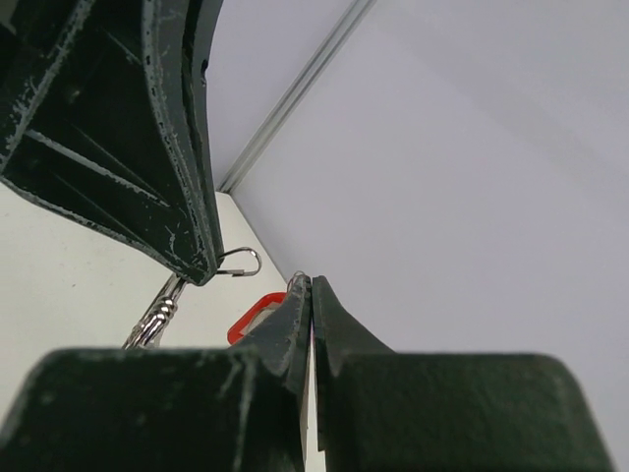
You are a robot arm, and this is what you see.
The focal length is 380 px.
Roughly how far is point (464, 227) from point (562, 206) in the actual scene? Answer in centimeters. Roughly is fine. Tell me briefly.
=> Approximately 15 centimetres.
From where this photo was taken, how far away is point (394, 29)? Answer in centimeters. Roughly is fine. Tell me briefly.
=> About 78 centimetres.
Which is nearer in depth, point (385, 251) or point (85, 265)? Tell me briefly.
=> Pretty sure it's point (85, 265).
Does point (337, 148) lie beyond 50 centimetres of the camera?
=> Yes.
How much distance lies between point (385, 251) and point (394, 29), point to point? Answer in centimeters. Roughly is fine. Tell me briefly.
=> It's about 46 centimetres.
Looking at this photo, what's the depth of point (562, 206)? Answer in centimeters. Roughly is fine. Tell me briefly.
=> Roughly 58 centimetres.
